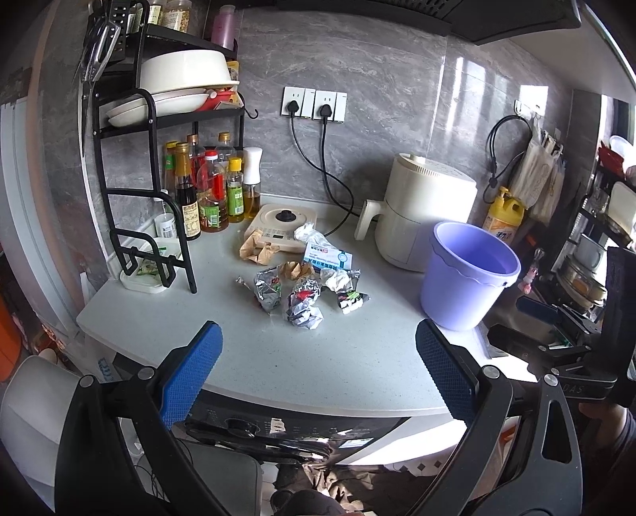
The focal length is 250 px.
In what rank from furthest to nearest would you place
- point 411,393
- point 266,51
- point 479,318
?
point 266,51 > point 479,318 > point 411,393

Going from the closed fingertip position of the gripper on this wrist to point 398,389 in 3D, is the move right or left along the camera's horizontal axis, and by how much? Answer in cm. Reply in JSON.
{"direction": "right", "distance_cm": 12.5}

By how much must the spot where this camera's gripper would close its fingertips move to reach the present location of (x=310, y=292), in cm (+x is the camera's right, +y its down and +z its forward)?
(-1.2, 2.7, 26.6)

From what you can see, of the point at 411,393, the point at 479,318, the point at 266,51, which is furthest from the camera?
the point at 266,51

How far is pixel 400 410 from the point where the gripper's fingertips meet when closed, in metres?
0.282

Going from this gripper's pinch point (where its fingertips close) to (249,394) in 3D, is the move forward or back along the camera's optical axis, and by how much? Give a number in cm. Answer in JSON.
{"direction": "forward", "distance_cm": 16.2}

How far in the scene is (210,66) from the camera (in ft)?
0.933

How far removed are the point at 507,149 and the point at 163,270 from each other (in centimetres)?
98.5

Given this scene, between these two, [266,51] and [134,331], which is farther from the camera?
[266,51]

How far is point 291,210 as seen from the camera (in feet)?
2.361

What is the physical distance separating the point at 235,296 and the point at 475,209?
778mm

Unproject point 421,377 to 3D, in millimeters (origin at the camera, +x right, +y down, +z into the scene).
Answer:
(172, 203, 341)

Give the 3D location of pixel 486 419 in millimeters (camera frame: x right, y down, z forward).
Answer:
(47, 46, 44)

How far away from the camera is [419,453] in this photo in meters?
0.561

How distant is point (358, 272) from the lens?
0.499 metres

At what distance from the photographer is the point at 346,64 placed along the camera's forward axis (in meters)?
0.511

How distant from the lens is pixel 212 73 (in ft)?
0.957

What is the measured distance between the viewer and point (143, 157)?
0.440 meters

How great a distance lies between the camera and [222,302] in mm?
427

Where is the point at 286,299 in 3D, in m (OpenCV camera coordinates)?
(-0.059, 0.086, 0.456)

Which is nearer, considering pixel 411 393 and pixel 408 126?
pixel 411 393

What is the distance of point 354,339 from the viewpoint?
0.400 meters

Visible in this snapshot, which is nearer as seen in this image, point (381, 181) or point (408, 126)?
point (408, 126)

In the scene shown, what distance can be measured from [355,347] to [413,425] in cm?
22.8

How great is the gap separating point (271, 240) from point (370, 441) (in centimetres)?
54.5

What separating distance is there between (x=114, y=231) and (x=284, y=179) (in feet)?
1.664

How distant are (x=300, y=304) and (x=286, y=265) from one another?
0.135 m
